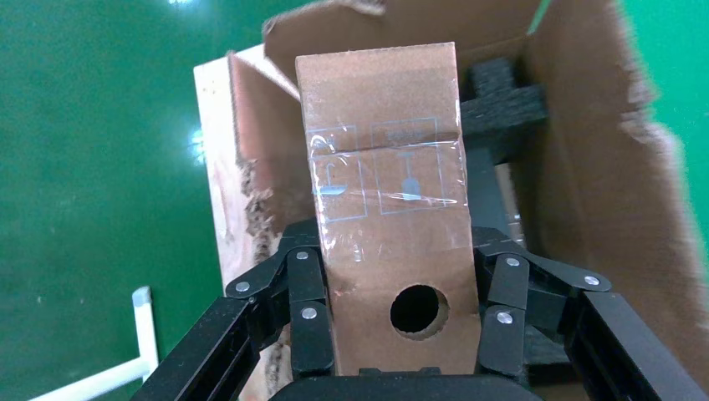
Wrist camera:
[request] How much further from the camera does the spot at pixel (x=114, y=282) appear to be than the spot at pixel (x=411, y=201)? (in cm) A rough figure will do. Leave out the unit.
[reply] 116
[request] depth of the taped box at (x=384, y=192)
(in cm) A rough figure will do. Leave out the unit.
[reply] 13
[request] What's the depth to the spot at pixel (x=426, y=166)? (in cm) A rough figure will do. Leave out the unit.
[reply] 13
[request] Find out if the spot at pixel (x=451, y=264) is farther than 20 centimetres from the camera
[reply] no
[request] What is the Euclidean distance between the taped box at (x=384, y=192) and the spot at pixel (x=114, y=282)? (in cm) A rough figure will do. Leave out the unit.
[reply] 147
